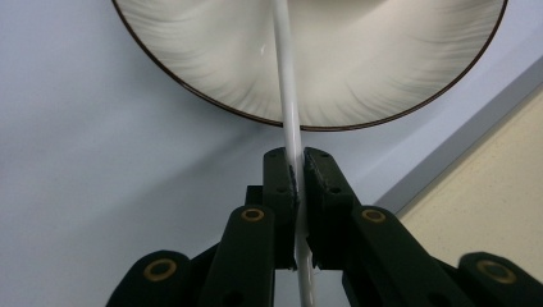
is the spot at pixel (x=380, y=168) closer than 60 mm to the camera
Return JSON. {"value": false}
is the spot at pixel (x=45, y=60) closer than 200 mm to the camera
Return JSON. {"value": true}
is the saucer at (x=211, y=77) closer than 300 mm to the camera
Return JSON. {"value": true}
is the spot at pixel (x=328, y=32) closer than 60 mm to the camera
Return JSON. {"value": false}
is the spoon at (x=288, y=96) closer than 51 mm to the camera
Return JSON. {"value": false}
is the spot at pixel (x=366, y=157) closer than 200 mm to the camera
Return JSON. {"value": true}
